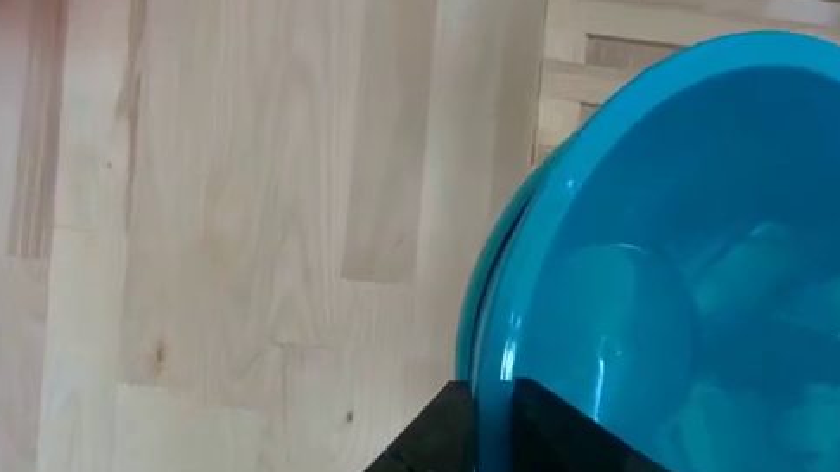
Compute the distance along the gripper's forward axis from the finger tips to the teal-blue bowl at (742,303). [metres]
0.061
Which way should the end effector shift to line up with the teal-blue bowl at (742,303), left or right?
right
